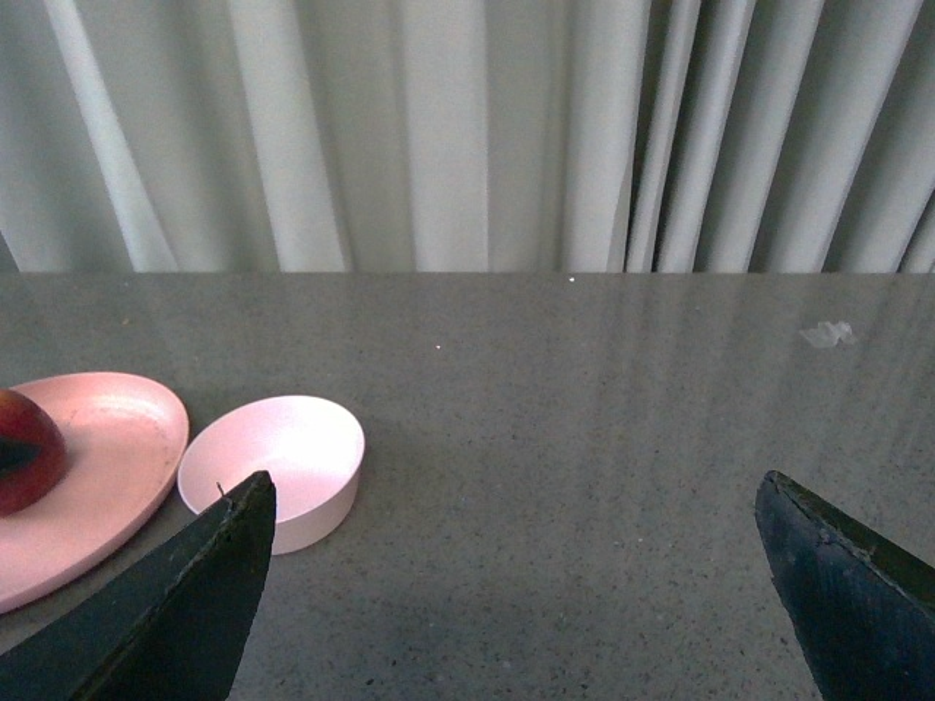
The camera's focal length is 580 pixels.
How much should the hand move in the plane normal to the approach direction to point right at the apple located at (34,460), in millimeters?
It's 306 mm to the left and 189 mm down in the gripper's frame.
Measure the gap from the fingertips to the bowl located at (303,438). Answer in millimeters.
Approximately 370 mm.
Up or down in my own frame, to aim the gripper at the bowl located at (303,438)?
To aim directly at the bowl located at (303,438), the end effector must shift, in its own frame, down.
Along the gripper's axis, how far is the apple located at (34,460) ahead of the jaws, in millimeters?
Still 229 mm.
